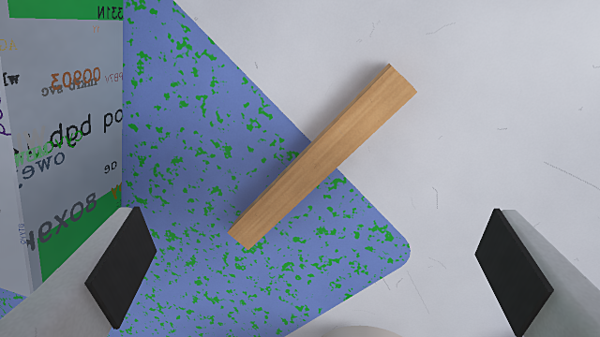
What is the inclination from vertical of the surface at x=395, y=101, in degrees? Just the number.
90
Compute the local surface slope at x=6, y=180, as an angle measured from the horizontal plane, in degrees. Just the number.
0
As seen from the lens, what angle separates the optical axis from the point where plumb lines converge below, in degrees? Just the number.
25
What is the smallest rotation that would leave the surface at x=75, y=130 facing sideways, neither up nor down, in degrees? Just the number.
0
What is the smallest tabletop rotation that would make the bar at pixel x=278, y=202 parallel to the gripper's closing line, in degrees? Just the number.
48
